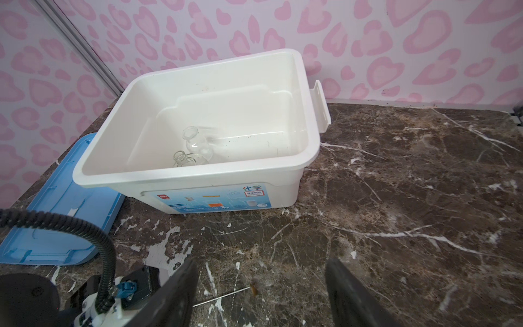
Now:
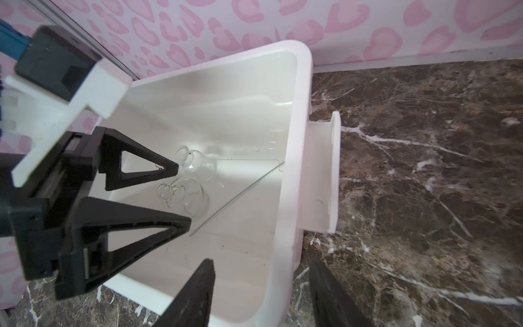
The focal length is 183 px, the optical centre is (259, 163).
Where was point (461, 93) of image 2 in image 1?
[373, 121]
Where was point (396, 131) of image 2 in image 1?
[338, 140]
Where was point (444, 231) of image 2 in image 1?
[367, 198]
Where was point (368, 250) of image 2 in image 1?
[322, 214]
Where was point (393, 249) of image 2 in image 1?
[338, 211]
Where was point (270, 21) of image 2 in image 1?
hidden
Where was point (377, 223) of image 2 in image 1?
[328, 196]
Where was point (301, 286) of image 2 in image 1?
[274, 244]
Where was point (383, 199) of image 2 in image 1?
[331, 181]
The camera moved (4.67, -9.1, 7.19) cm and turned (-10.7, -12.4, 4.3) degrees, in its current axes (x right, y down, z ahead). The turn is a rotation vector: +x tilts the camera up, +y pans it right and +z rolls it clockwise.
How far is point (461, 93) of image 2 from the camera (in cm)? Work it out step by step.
In image 1: (373, 121)
Lens distortion: small
Without the rotation = (373, 121) rotated by (10.7, 12.4, -4.3) degrees = (444, 58)
Parallax in y = 58 - 93 = -35 px
Pixels from centre = 58 - 163 = -105 px
Depth = (focal length · move down - pixels from centre · move ahead) / parallax = (183 · (-9.1) - (-105) · 7.19) / (-35) = (-1665.3 - (-754.95)) / (-35) = -910.35 / (-35) = 26.0 cm
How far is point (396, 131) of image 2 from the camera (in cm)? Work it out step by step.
In image 1: (338, 140)
Lens distortion: small
Without the rotation = (338, 140) rotated by (10.7, 12.4, -4.3) degrees = (393, 89)
Parallax in y = 89 - 131 = -42 px
Pixels from centre = 89 - 163 = -74 px
Depth = (focal length · move down - pixels from centre · move ahead) / parallax = (183 · (-9.1) - (-74) · 7.19) / (-42) = (-1665.3 - (-532.06)) / (-42) = -1133.24 / (-42) = 27.0 cm
